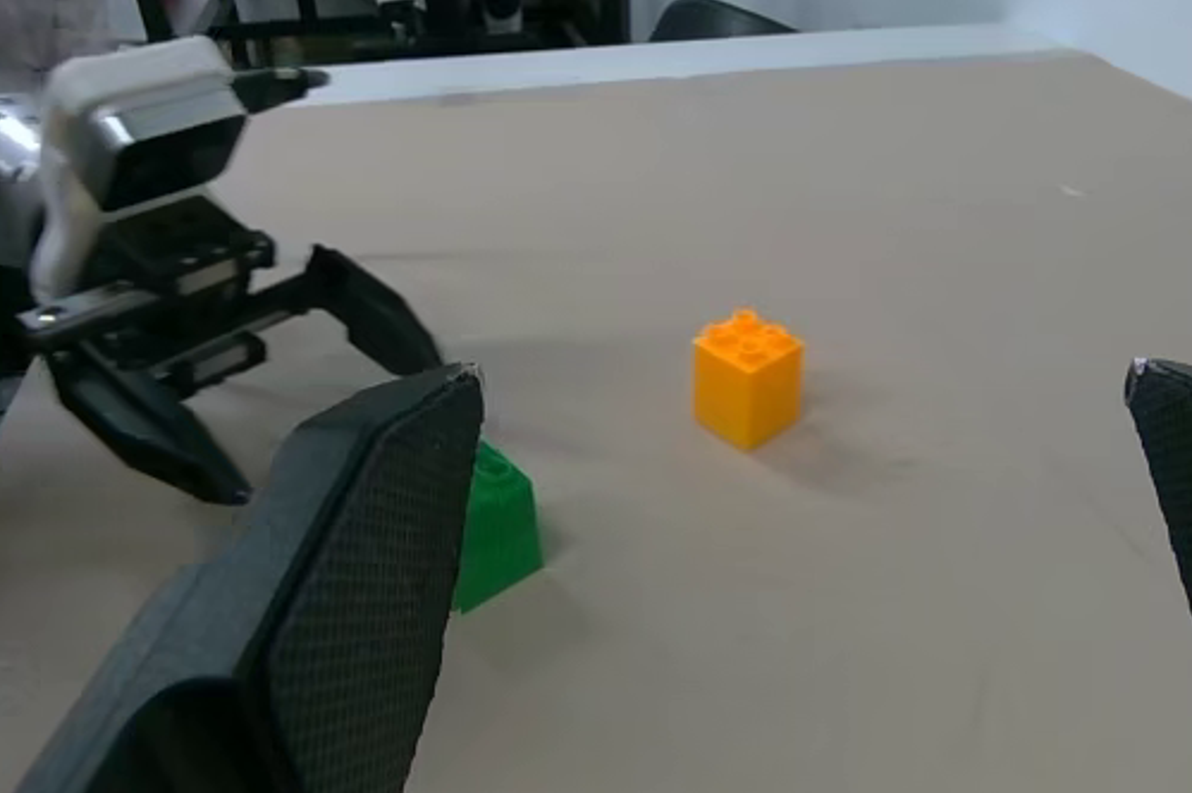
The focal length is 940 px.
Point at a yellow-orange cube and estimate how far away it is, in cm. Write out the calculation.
Location: (746, 357)
Endpoints: (750, 311), (750, 447)
Apparent span = 447 − 311 = 136 px
Actual span ≈ 5.0 cm
Depth = focal length × actual span ÷ apparent span = 940 × 5.0 ÷ 136 = 34.6 cm
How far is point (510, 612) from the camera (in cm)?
27.1
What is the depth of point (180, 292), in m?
0.288
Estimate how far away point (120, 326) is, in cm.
28.3
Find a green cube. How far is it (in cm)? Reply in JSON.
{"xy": [502, 548], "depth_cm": 27.4}
